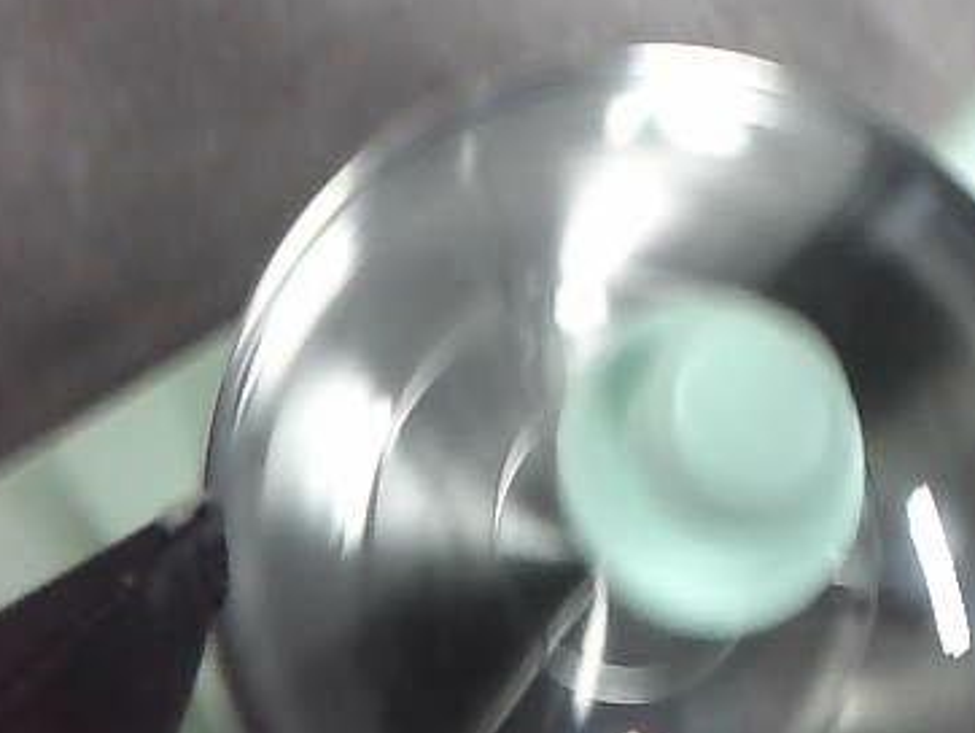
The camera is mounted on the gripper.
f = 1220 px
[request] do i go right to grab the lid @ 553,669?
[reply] nope
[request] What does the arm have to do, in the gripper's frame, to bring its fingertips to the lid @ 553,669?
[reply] left: 1.9 centimeters; down: 8.6 centimeters; forward: 8.2 centimeters
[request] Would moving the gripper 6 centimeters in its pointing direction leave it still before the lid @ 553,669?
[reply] yep
